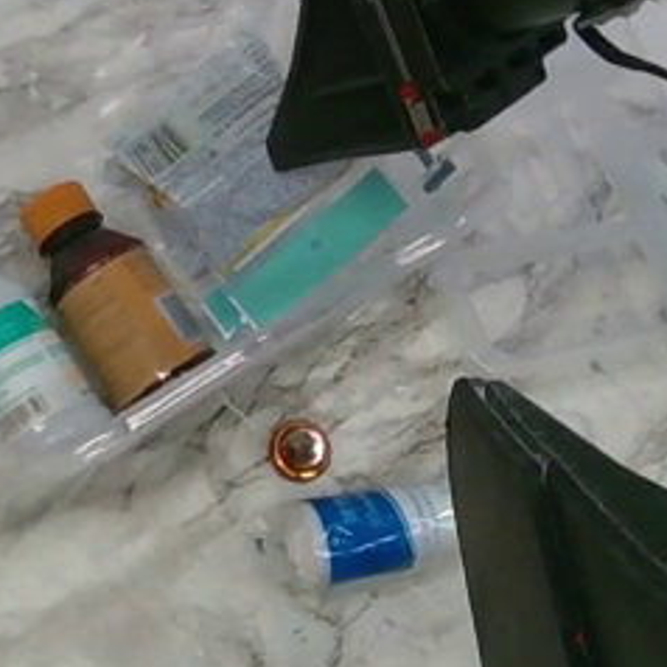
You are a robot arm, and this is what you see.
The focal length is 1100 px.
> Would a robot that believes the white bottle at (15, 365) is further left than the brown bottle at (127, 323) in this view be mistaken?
No.
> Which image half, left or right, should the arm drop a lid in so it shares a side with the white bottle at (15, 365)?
Left.
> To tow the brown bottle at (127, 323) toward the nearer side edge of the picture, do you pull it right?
No.
